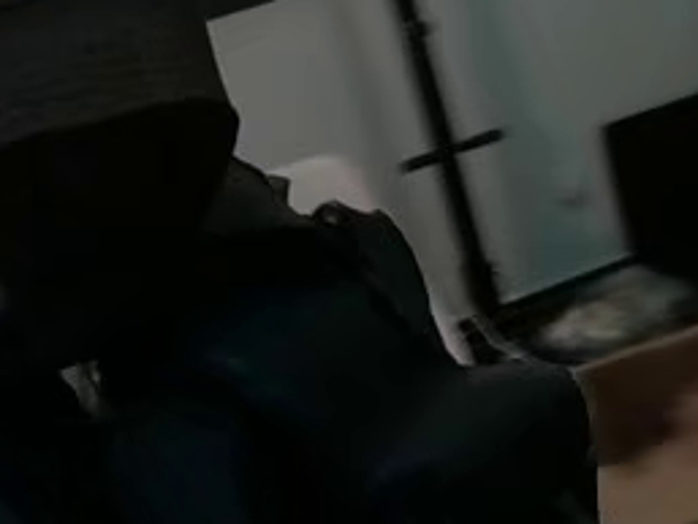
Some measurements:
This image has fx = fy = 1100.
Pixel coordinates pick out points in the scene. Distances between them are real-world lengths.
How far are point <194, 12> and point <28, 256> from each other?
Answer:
Best guess: 35 mm.
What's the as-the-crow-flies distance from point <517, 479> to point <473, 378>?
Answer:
roughly 16 mm
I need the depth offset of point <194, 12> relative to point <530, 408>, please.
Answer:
Close to 28 mm.
